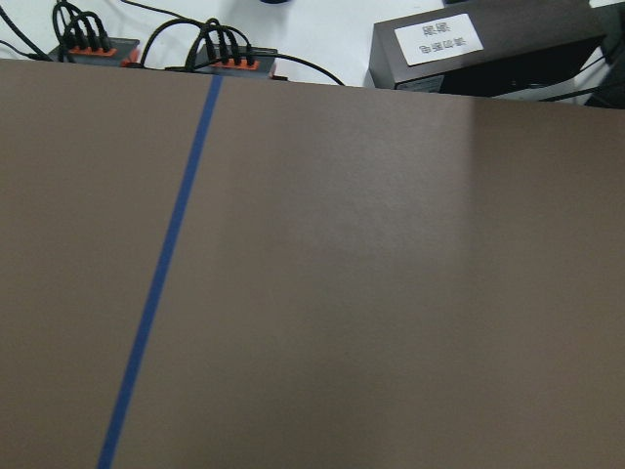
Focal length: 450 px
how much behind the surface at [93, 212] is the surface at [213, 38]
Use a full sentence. The front-to-back separation from the surface at [93, 212] back to the surface at [213, 38] is 13.2 centimetres.
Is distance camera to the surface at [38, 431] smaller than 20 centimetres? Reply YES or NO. NO
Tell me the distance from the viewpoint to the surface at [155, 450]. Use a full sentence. The depth of the surface at [155, 450] is 31.7 centimetres.
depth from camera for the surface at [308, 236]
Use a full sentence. In camera coordinates, the surface at [308, 236] has a depth of 36.5 centimetres.
